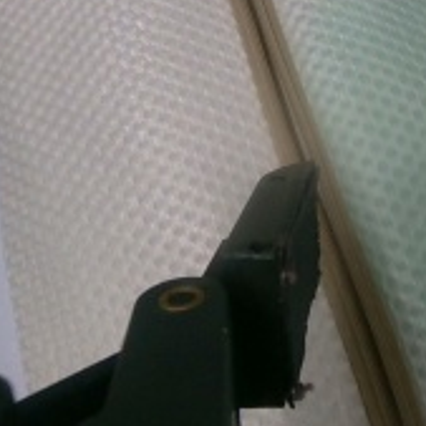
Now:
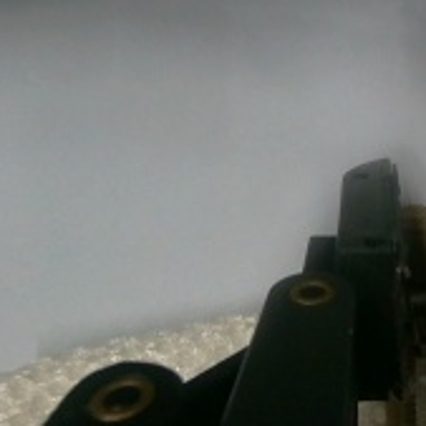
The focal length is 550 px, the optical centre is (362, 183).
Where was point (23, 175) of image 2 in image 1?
out of view
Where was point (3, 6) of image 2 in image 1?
out of view
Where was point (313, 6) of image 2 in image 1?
out of view
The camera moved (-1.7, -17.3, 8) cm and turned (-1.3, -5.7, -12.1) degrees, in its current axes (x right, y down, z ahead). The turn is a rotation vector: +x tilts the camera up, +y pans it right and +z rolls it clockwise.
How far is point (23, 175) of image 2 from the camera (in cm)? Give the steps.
Same point in image 1: out of view, so can't triangulate
Depth ≈ 12.1 cm
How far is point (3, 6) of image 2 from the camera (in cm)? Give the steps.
Same point in image 1: out of view, so can't triangulate
Depth ≈ 13.3 cm
